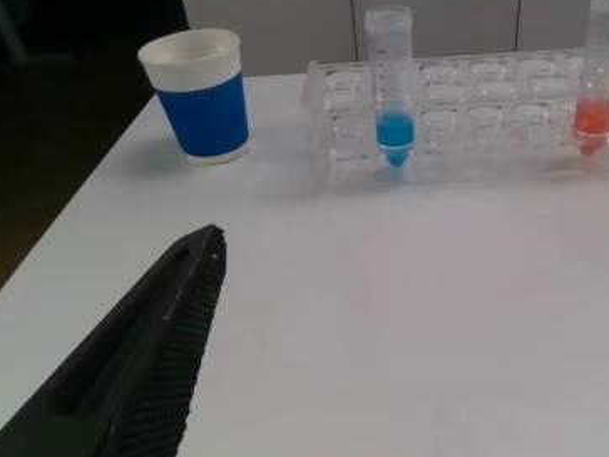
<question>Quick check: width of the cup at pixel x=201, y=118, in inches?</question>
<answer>Approximately 2.5 inches.</answer>
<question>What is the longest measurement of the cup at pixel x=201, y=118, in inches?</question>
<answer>Approximately 4.2 inches.</answer>
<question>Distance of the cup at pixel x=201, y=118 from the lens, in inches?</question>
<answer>Approximately 16.9 inches.</answer>
